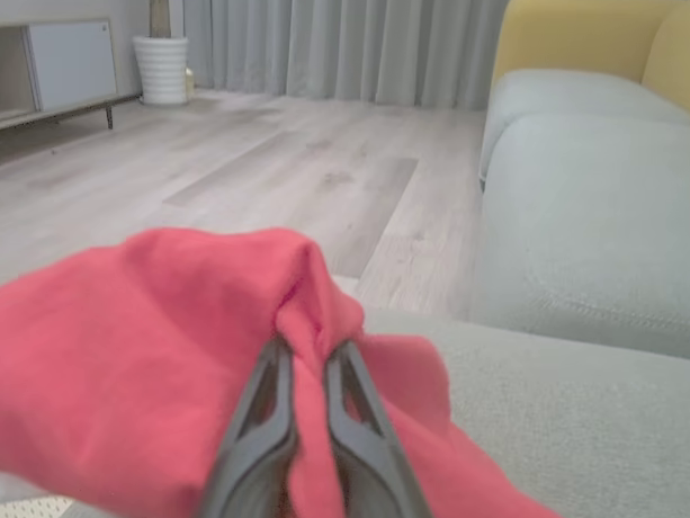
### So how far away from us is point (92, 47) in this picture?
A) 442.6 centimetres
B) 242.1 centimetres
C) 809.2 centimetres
B) 242.1 centimetres

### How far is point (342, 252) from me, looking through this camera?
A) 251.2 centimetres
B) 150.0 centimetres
B) 150.0 centimetres

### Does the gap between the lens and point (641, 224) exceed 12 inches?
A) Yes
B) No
A) Yes

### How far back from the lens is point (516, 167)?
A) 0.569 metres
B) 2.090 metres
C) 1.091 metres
C) 1.091 metres

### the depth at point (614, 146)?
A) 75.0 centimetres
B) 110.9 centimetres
B) 110.9 centimetres

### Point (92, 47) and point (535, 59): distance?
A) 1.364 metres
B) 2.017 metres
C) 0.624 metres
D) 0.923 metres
B) 2.017 metres

